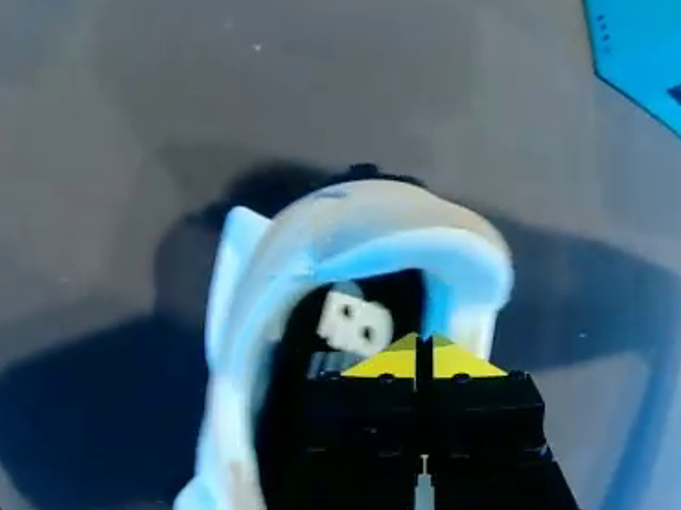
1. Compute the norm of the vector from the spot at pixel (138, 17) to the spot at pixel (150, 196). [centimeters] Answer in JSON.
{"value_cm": 9.7}
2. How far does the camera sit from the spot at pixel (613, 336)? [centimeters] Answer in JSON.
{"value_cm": 27.5}
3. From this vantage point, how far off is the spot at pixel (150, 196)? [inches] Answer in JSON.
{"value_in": 6.6}
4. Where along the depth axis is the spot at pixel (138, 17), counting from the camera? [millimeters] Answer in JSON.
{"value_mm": 159}
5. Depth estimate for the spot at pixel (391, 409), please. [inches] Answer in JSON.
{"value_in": 2.9}
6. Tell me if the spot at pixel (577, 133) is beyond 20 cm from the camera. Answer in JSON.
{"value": true}
